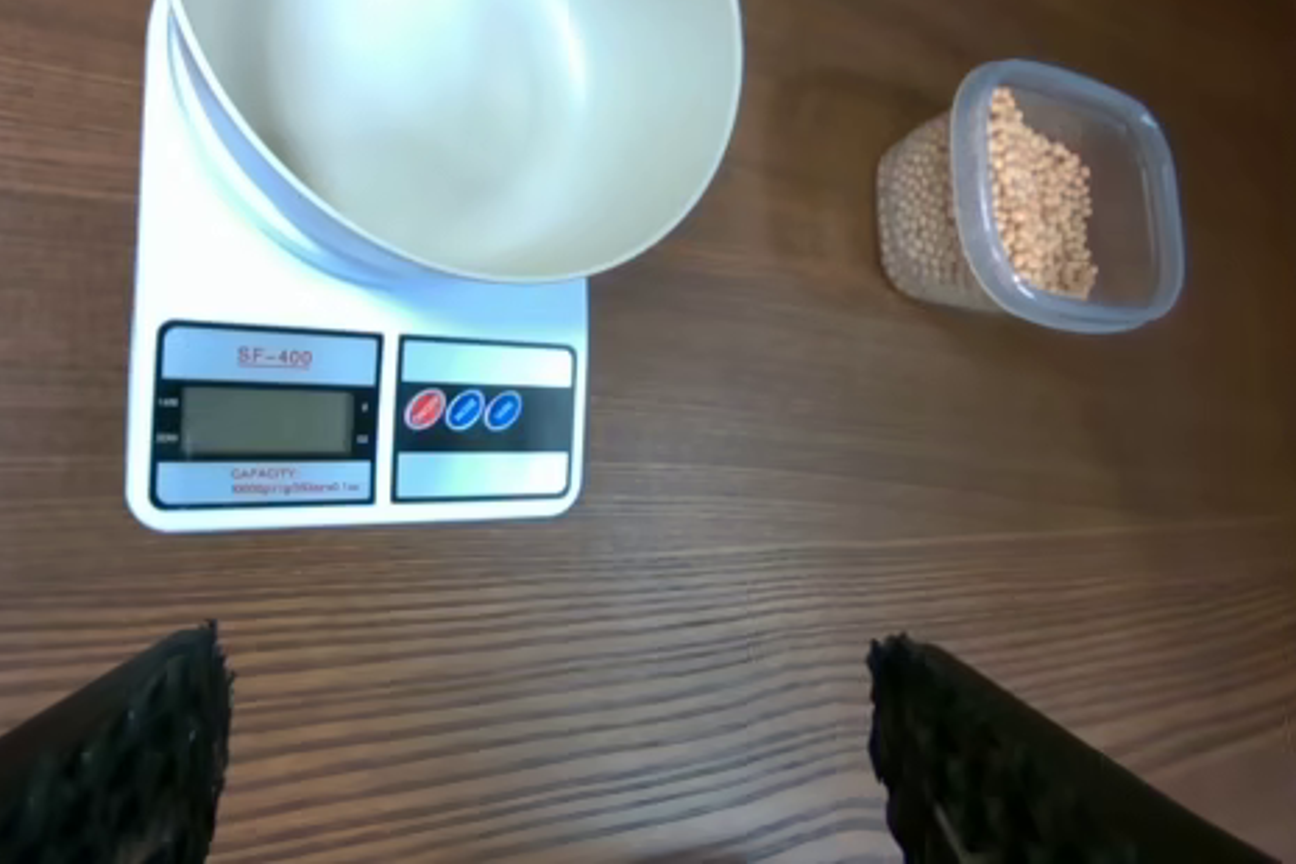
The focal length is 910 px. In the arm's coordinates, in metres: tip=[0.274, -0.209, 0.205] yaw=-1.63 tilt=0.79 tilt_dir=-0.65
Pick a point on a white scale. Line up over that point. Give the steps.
White scale: pixel (349, 399)
Where the gripper would land: (227, 573)
Offset right in the picture: about 0.030 m
Offset up in the picture: about 0.055 m
Picture right, in the arm's axes = (cos(yaw), sin(yaw)) = (cos(-1.63), sin(-1.63)) = (-0.059, -0.998)
Picture up, in the arm's axes = (-sin(yaw), cos(yaw)) = (0.998, -0.059)
Move = offset right * picture right + offset up * picture up = 0.030 * (-0.059, -0.998) + 0.055 * (0.998, -0.059) = (0.053, -0.033) m
Goal = tip + move = (0.274, -0.209) + (0.053, -0.033) = (0.327, -0.242) m
Length of the move = sqrt(0.053^2 + (-0.033)^2) = 0.062 m
Lined up before the move (within 0.02 m)? 0.062 >= 0.02, so no
